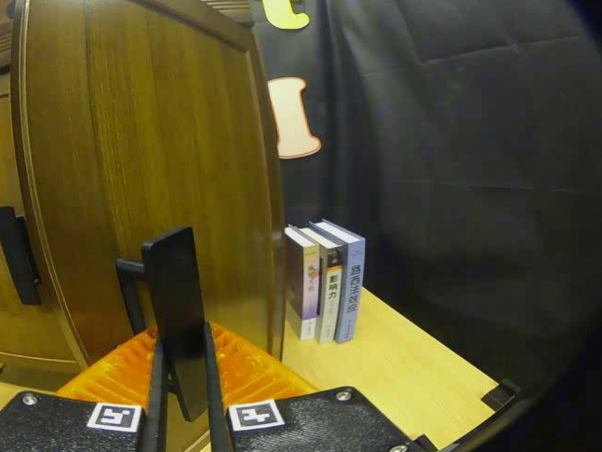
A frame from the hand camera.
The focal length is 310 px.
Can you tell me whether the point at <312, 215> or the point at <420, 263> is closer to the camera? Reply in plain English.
Going with the point at <420, 263>.
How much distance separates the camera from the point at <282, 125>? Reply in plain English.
That's 108.9 centimeters.
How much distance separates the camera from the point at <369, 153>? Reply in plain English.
Its depth is about 101.0 centimeters.
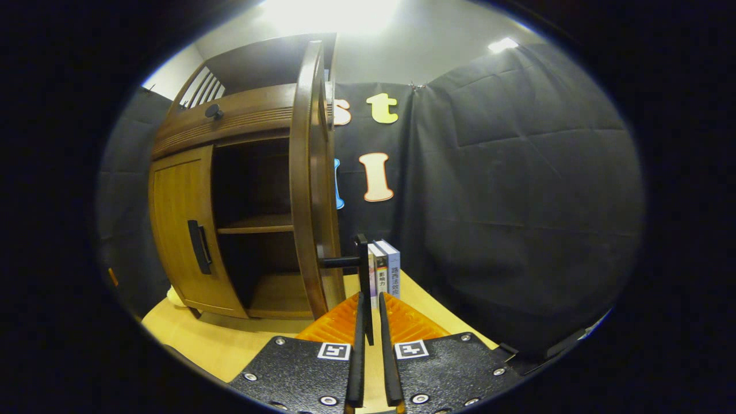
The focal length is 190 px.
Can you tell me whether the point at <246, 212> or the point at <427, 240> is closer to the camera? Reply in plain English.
Going with the point at <246, 212>.
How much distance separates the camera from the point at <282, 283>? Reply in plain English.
That's 62.8 centimeters.
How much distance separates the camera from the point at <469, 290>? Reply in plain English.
Its depth is about 68.8 centimeters.
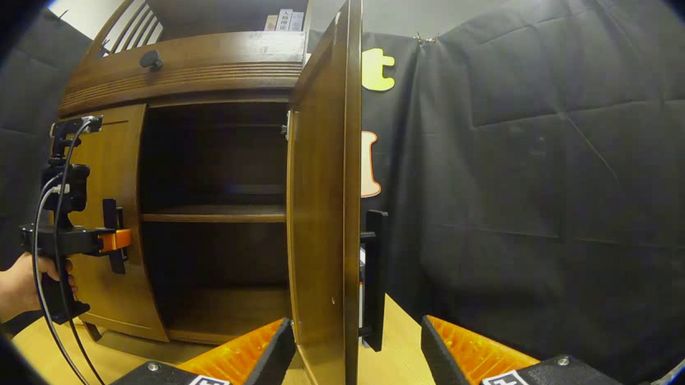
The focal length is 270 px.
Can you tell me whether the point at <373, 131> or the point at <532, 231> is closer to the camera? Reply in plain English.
Going with the point at <532, 231>.
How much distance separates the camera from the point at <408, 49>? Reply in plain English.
That's 128.5 centimeters.
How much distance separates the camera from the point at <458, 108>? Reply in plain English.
Its depth is about 90.7 centimeters.
